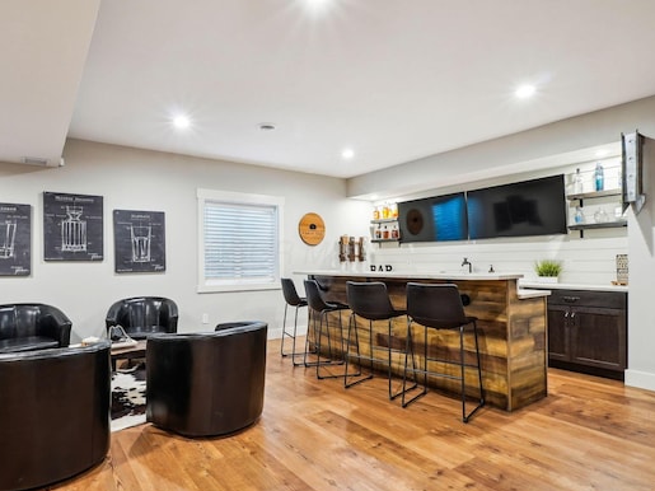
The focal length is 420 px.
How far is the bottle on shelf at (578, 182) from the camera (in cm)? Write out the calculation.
Edges: (577, 167), (578, 194)
Real span ≈ 29.4 cm
Span in pixels = √((578 - 577)² + (194 - 167)²) = 27 px
Distance from the camera = focal length · real span / span in pixels = 420 · 29.4 / 27 = 457.3 cm
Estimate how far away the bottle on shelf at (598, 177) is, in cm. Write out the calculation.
Edges: (598, 162), (599, 191)
Real span ≈ 31.0 cm
Span in pixels = √((599 - 598)² + (191 - 162)²) = 29 px
Distance from the camera = focal length · real span / span in pixels = 420 · 31.0 / 29 = 449.0 cm
